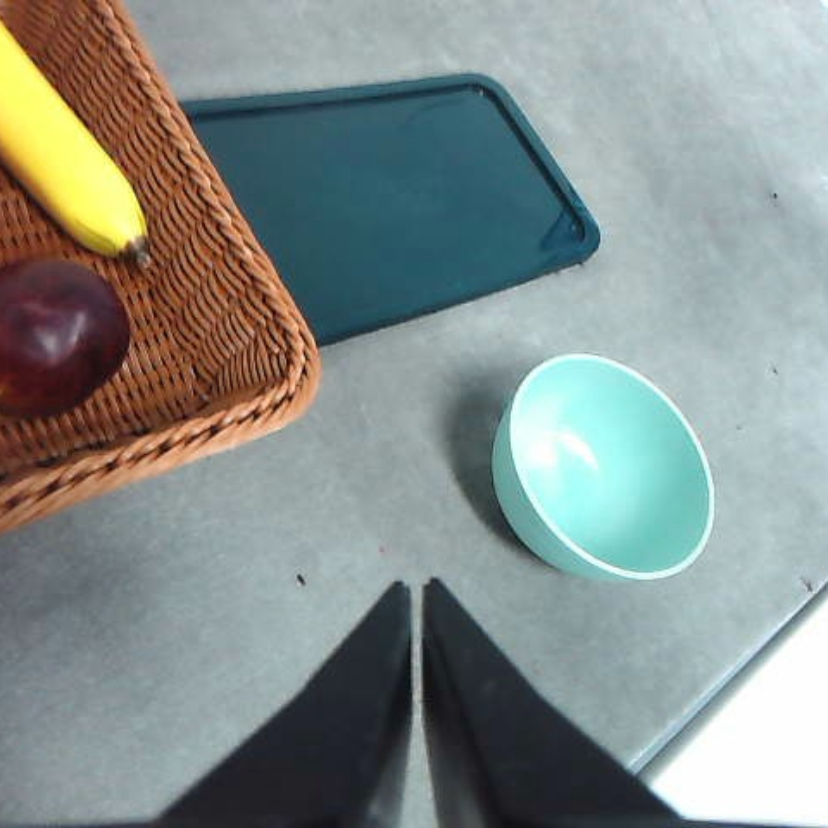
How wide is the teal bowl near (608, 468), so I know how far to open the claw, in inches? 4.6 in, roughly.
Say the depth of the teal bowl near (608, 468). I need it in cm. Roughly 45.1 cm.
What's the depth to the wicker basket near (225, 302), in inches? It's roughly 13.9 in from the lens.
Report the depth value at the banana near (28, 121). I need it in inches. Roughly 13.5 in.
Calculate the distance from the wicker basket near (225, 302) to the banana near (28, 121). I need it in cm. Roughly 11.3 cm.
